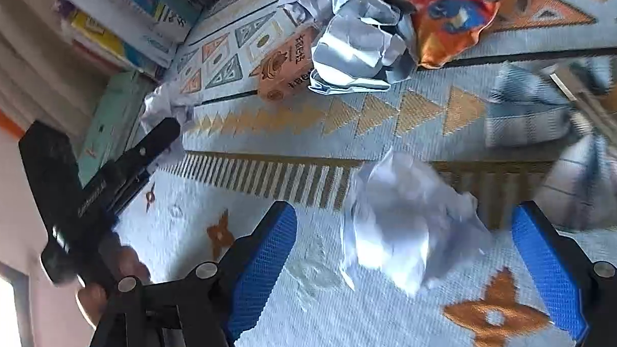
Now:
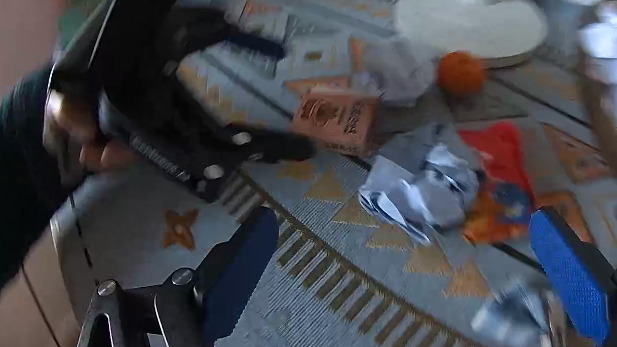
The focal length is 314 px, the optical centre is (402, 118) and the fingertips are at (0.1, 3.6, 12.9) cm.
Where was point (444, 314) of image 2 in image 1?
[456, 152]
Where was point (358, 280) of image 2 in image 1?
[363, 169]
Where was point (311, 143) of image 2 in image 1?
[279, 92]
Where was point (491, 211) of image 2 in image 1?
[435, 28]
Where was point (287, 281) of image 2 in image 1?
[308, 213]
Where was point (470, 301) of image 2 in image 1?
[473, 124]
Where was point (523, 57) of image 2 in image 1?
out of view
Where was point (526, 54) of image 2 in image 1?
out of view
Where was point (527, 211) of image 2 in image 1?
[479, 13]
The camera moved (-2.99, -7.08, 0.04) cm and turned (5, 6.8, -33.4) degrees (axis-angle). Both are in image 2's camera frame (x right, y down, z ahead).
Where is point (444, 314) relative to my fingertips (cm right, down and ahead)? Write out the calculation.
In image 1: (456, 152)
Lens distortion: too large to triangulate
Depth by eye: about 14.4 cm
Right of the camera: about 2.3 cm
Down from the camera: about 10.5 cm
From the fingertips = (right, down, depth) - fingertips = (2.3, 10.5, 14.4) - (0.1, 3.6, 12.9) = (2.2, 6.9, 1.5) cm
Between the fingers? no
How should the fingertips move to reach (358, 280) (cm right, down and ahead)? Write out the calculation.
In image 1: (363, 169)
Lens distortion: too large to triangulate
Depth by eye: about 15.7 cm
Right of the camera: about -2.4 cm
Down from the camera: about 9.0 cm
From the fingertips = (right, down, depth) - fingertips = (-2.4, 9.0, 15.7) - (0.1, 3.6, 12.9) = (-2.5, 5.4, 2.8) cm
Between the fingers? no
